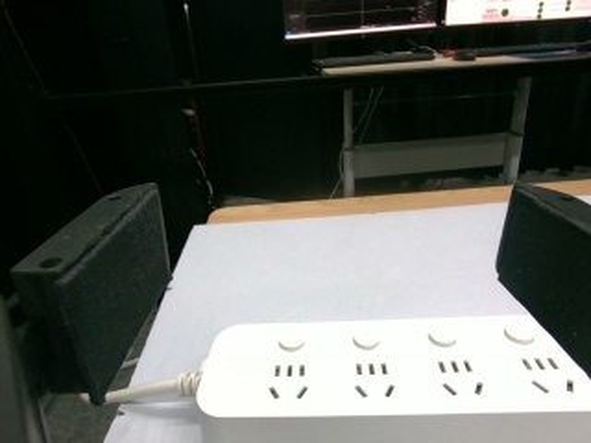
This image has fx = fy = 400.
Point to the power strip, then give the depth in metres. Not visible? Then just say 'NOT_FOUND'.
(409, 379), 0.20 meters
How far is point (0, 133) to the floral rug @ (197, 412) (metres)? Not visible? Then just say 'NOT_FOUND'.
NOT_FOUND
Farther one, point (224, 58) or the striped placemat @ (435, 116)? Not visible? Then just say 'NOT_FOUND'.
NOT_FOUND
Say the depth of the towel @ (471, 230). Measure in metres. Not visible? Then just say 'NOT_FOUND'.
NOT_FOUND
